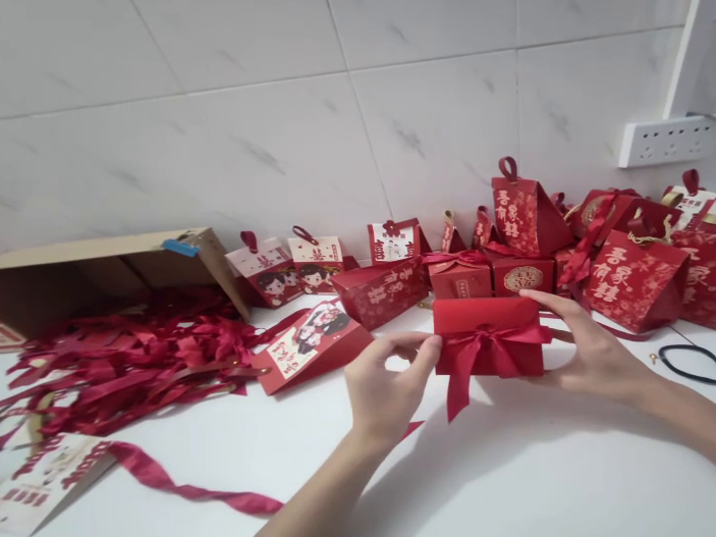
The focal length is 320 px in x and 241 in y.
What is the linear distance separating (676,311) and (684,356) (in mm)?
80

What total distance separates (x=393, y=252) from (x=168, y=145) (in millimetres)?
411

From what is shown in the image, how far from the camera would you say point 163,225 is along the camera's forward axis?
0.697 metres

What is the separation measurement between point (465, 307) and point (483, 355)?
0.055 m

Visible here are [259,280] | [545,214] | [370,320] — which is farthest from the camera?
[259,280]

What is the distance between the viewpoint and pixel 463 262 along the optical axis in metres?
0.466

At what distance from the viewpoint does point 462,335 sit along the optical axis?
25.4 centimetres

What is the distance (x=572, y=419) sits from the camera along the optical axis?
25.3 centimetres

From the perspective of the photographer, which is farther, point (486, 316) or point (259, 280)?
point (259, 280)

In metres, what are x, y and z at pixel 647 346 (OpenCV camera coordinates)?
(0.338, 0.122, 0.301)

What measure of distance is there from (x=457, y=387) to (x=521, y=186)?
14.06 inches

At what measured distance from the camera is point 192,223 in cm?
68.1

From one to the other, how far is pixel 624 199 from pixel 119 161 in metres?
0.760

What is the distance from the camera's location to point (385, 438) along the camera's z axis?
0.760 feet

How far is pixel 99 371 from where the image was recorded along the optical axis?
0.510m

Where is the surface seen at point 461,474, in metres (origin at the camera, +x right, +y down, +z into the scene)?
(0.084, 0.229, 0.242)

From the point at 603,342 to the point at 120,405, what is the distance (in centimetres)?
54.8

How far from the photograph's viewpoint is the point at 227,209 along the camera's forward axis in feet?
2.165

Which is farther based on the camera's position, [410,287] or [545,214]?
[410,287]

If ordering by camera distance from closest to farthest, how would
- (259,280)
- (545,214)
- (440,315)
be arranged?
(440,315) < (545,214) < (259,280)

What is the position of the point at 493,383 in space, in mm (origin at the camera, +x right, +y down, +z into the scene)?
(149, 171, 323)

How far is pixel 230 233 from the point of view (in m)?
0.679

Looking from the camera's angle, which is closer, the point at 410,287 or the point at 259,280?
the point at 410,287
